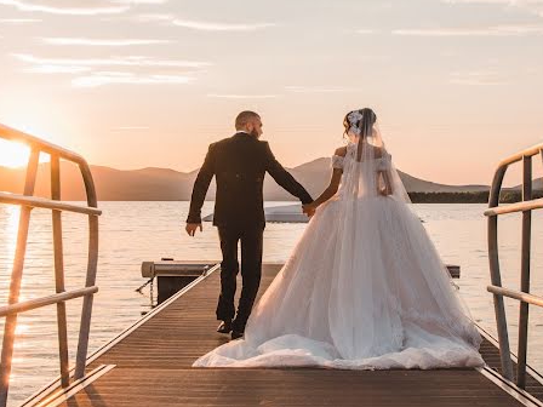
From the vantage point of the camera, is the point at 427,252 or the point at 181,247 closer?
the point at 427,252

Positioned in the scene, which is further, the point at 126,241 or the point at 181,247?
the point at 126,241

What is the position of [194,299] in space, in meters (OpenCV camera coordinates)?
(-0.93, 1.17, 10.95)

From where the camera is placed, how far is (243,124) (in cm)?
825

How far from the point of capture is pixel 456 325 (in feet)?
22.8

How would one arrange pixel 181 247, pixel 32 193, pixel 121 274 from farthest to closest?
pixel 181 247 > pixel 121 274 > pixel 32 193

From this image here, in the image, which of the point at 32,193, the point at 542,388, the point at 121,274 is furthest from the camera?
the point at 121,274

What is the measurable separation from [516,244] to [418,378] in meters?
45.8

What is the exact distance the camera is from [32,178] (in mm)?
4574

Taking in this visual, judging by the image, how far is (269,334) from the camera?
275 inches

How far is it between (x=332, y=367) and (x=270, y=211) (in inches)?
2569

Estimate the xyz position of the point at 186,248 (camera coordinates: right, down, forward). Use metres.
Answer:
(-4.13, 2.19, 43.54)

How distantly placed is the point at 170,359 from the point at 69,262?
1183 inches

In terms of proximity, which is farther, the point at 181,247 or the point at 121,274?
the point at 181,247

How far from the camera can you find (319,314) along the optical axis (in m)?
7.04

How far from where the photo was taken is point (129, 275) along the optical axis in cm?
2797

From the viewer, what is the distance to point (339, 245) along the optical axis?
737 cm

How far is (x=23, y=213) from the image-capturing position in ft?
14.3

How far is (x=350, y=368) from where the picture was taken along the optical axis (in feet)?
19.8

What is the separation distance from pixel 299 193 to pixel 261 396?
3.72 metres

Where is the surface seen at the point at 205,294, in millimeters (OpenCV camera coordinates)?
(-847, 1174, 11580)

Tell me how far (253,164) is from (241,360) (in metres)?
2.46

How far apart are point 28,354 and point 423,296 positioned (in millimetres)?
7511
